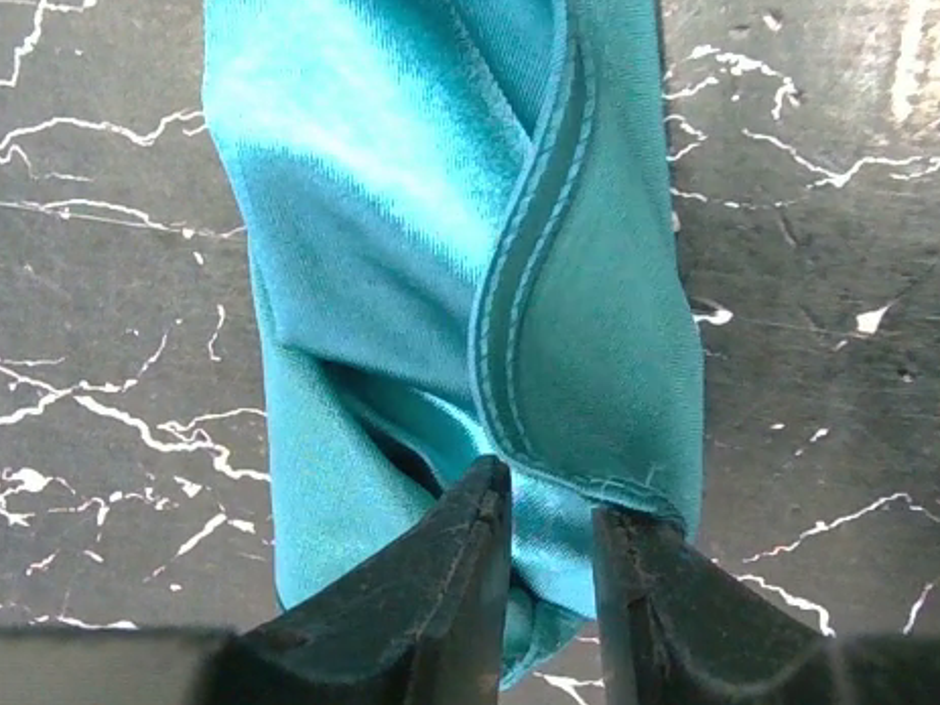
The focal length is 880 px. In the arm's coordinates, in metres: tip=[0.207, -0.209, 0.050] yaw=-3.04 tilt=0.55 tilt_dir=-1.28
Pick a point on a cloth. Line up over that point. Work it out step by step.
Cloth: at (435, 126)
Where the gripper would land: (547, 474)
Error right in the picture: about -0.024 m
Error up in the picture: about 0.055 m
Picture right, in the arm's axes = (cos(yaw), sin(yaw)) = (cos(-3.04), sin(-3.04)) = (-0.995, -0.101)
Picture up, in the arm's axes = (-sin(yaw), cos(yaw)) = (0.101, -0.995)
Move = error right * picture right + error up * picture up = -0.024 * (-0.995, -0.101) + 0.055 * (0.101, -0.995) = (0.029, -0.052) m
Goal = tip + move = (0.207, -0.209) + (0.029, -0.052) = (0.236, -0.261) m
Distance to move = sqrt(0.029^2 + (-0.052)^2) = 0.060 m
Lined up before the move (within 0.02 m)? 0.060 >= 0.02, so no
